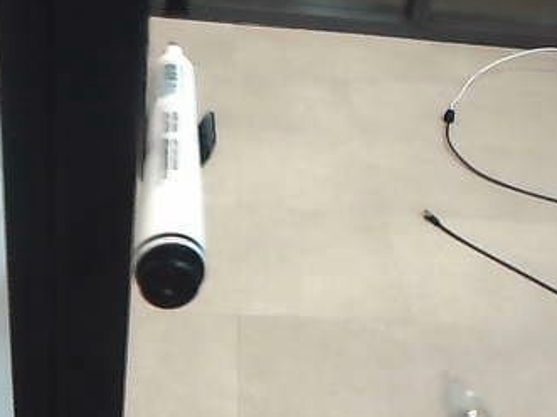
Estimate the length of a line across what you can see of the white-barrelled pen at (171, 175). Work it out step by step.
Actual span ≈ 1.5 cm
Edges: (142, 173), (202, 178)
Span in the image = √((202 − 142)² + (178 − 173)²) = 60 px
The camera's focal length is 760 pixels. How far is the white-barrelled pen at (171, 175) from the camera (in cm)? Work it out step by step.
Distance = focal length × actual span ÷ span in the image = 760 × 1.5 ÷ 60 = 19.0 cm
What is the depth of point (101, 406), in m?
0.251
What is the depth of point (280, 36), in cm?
232.3
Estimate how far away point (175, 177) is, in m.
0.191
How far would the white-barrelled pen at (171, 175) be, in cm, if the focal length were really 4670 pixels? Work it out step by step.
Distance = focal length × actual span ÷ span in the image = 4670 × 1.5 ÷ 60 = 116.8 cm
